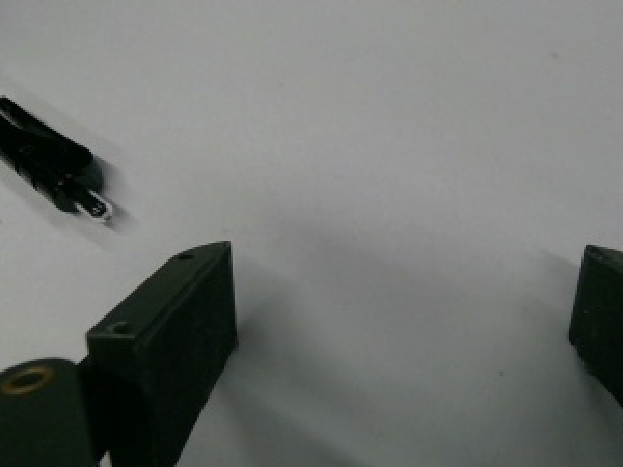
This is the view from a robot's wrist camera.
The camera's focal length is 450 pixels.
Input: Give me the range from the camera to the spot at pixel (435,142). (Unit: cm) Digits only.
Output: 12.7
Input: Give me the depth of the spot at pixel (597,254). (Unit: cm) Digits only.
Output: 7.7
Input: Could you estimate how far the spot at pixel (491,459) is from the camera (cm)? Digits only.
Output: 8.6
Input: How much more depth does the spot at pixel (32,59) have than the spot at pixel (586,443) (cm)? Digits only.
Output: 7.4
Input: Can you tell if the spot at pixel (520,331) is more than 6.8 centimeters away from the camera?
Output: yes
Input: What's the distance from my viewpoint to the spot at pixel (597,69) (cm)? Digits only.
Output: 13.6
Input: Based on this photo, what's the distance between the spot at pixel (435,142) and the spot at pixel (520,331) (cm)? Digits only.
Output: 5.8
